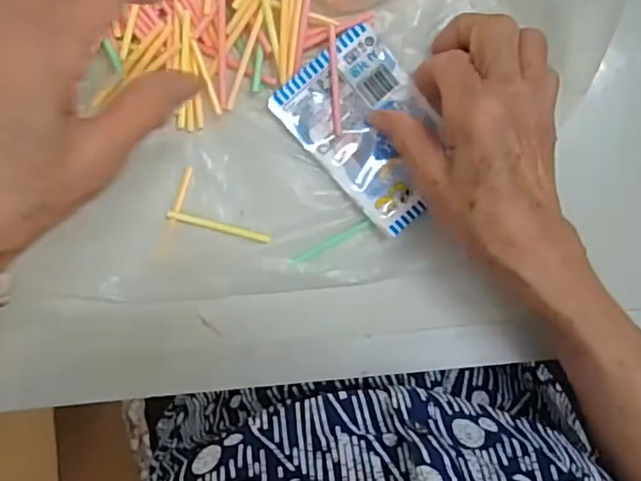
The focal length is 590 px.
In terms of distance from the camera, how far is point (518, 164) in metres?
0.28

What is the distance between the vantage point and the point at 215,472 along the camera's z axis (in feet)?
0.93

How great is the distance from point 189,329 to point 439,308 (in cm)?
14.9

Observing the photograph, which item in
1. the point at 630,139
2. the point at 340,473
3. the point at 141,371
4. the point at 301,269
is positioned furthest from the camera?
the point at 630,139

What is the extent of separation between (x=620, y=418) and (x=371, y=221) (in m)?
0.16

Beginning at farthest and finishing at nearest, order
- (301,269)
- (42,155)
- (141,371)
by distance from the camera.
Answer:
1. (141,371)
2. (301,269)
3. (42,155)

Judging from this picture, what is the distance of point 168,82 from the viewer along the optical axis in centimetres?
24.7

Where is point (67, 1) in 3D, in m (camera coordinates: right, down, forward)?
(-0.092, -0.087, 0.214)

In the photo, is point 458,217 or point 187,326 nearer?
point 458,217

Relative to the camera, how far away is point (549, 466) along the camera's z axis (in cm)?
27.9

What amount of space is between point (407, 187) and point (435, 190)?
1.72 inches

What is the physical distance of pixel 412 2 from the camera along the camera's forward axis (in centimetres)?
33.7

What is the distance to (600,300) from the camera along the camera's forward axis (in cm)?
29.7

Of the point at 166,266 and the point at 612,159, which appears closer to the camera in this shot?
the point at 166,266

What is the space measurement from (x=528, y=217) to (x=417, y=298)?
9.4 centimetres

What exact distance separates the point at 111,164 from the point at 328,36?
15.8cm

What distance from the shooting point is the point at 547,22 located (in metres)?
0.33

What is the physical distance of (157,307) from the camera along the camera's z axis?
35.2 centimetres

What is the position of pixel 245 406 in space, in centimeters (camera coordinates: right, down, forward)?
(-4.9, 10.9, 38.6)

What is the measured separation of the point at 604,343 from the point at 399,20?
8.04 inches

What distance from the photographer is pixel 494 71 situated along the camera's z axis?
0.29 metres

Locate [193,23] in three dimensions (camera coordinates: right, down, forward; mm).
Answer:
(-71, -120, 328)

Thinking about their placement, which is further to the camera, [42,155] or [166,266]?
[166,266]
